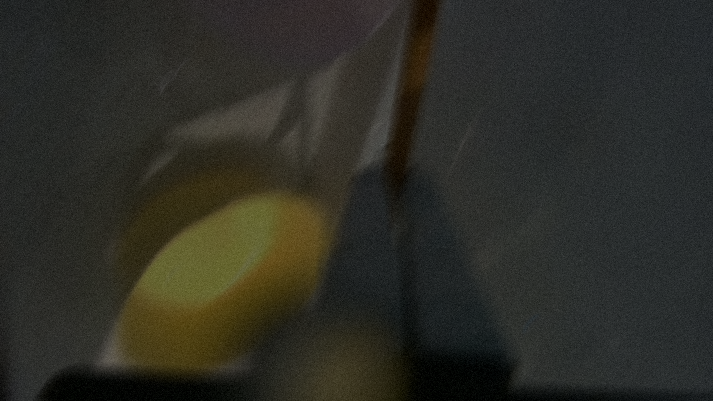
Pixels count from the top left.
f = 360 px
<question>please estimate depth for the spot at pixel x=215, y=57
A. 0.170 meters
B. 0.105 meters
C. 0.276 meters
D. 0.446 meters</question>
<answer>A</answer>
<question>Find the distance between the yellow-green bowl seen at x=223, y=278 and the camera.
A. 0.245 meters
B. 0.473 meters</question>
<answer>A</answer>
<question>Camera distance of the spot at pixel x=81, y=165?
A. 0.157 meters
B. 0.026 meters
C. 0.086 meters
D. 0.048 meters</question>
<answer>A</answer>
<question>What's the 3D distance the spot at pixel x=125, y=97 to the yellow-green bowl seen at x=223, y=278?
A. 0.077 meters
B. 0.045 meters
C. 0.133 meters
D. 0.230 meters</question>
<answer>C</answer>
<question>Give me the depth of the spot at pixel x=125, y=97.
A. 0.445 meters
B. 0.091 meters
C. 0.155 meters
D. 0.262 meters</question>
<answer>C</answer>
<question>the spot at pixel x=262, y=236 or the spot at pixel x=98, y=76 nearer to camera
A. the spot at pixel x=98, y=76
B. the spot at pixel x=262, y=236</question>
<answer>A</answer>
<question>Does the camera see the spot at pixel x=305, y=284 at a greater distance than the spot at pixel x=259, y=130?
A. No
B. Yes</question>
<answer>B</answer>
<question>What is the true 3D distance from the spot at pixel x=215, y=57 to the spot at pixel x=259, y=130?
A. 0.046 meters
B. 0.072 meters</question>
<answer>A</answer>
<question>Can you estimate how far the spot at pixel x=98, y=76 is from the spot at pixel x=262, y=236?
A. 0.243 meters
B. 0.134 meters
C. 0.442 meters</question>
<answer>B</answer>
